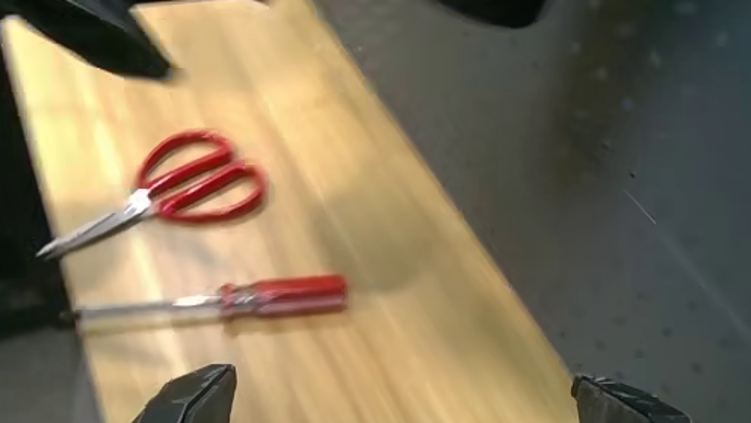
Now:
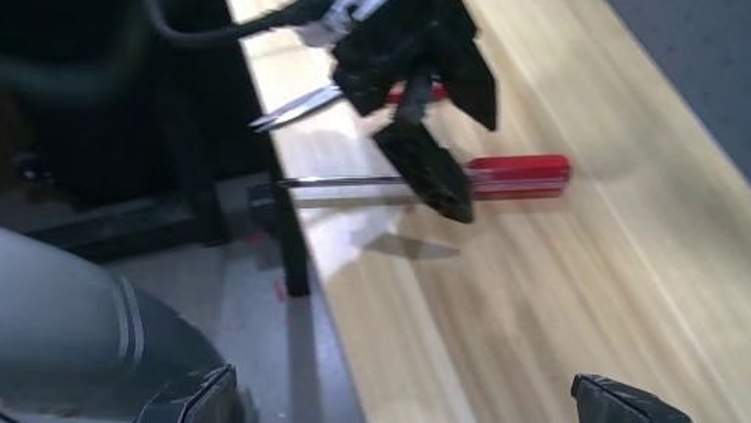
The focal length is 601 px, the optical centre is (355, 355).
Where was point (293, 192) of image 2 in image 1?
[81, 323]
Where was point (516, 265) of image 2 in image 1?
[298, 382]
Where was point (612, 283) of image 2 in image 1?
[388, 394]
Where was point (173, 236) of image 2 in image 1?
[26, 320]
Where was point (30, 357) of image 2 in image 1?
out of view
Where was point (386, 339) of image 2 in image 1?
out of view
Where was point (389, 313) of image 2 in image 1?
out of view
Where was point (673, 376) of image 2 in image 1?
out of view
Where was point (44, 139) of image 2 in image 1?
out of view
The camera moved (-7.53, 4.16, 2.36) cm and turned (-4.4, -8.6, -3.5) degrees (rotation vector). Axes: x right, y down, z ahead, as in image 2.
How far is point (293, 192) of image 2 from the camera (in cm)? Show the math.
In image 1: (81, 323)
Lens distortion: small
Corrected for the turn = (81, 323) rotated by (4.4, 8.6, 3.5) degrees = (186, 266)
Shift in x = 186 − 293 = -107 px
Pixels from centre = 186 − 355 = -169 px
Depth = (focal length × move right − pixels from centre × move ahead) / shift = (601 × (-7.53) − (-169) × 2.36) / (-107) = (-4525.53 − (-398.84)) / (-107) = -4126.69 / (-107) = 38.6 cm
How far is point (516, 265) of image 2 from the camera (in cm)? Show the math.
In image 1: (298, 382)
Lens distortion: small
Corrected for the turn = (298, 382) rotated by (4.4, 8.6, 3.5) degrees = (388, 335)
Shift in x = 388 − 516 = -128 px
Pixels from centre = 388 − 355 = 33 px
Depth = (focal length × move right − pixels from centre × move ahead) / shift = (601 × (-7.53) − 33 × 2.36) / (-128) = (-4525.53 − 77.88) / (-128) = -4603.41 / (-128) = 36.0 cm
